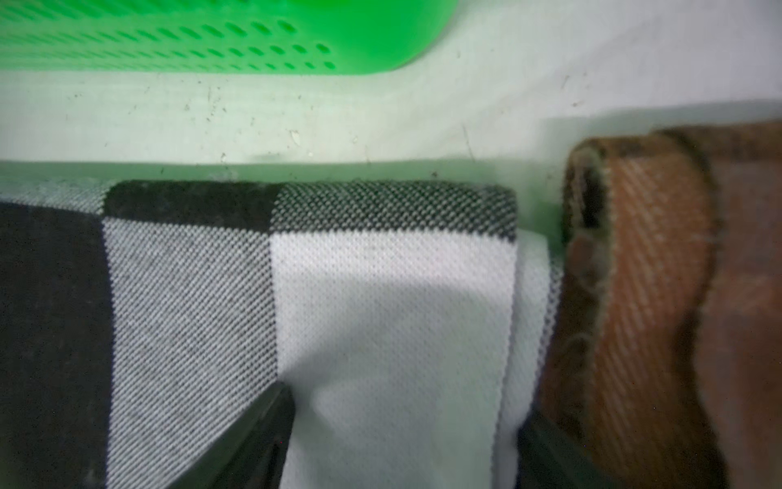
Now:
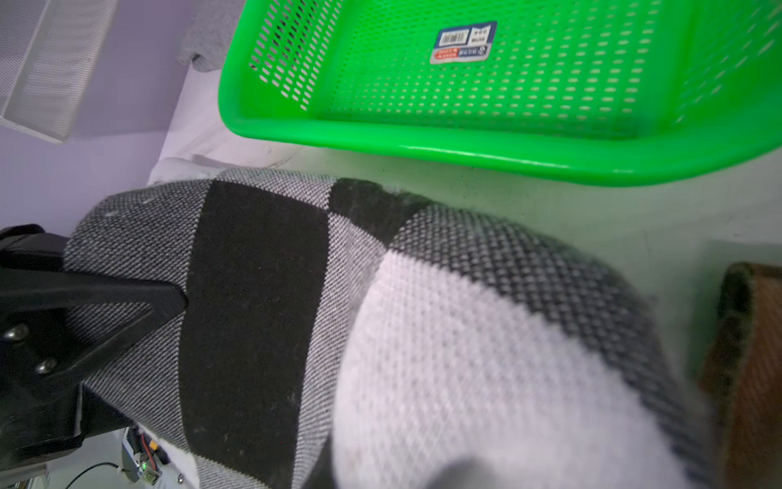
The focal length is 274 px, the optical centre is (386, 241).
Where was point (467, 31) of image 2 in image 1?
out of view
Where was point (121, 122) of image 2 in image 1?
out of view
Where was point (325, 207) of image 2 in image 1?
moved
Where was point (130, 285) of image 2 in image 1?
out of view
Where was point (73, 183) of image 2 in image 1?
out of view
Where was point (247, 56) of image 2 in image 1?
out of view
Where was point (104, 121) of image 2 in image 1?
out of view
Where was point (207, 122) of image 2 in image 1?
out of view
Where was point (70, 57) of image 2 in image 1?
out of view
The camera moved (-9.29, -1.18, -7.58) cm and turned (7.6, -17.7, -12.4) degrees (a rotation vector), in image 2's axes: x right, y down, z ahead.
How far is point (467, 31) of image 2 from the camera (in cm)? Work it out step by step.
Same point in image 1: out of view, so can't triangulate
Estimated depth ≈ 26.0 cm
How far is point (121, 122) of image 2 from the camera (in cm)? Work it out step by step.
Same point in image 1: out of view, so can't triangulate
Estimated depth ≈ 54.3 cm
